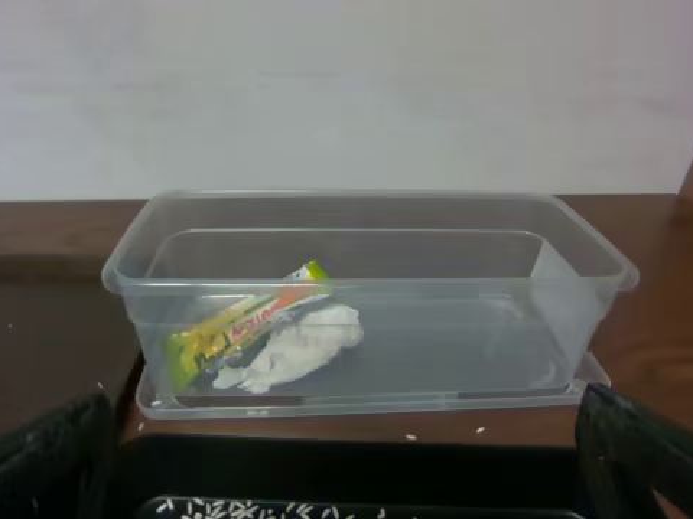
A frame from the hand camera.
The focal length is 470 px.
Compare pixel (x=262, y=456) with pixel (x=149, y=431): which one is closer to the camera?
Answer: pixel (x=262, y=456)
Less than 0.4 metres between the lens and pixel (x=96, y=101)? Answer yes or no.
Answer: no
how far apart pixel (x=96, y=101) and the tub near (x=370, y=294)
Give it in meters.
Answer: 0.448 metres
